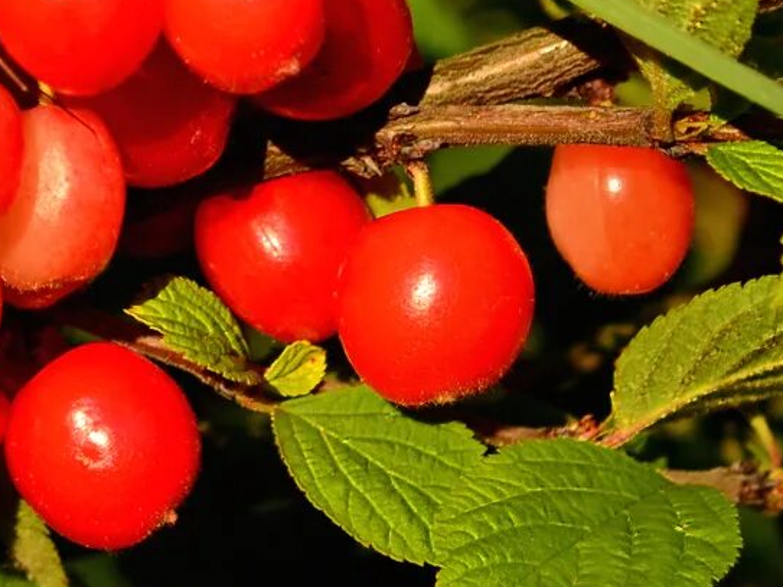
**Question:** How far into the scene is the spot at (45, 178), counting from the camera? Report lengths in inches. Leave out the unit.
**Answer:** 6.4

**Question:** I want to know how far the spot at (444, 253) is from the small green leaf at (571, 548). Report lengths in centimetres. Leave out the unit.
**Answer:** 2.0

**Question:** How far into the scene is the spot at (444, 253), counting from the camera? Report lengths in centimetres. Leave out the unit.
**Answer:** 17.6

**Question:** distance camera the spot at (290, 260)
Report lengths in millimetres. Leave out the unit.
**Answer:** 180

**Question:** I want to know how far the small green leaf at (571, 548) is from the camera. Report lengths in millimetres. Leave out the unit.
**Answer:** 174

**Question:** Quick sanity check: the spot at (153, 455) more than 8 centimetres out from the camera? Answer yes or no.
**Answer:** Yes.

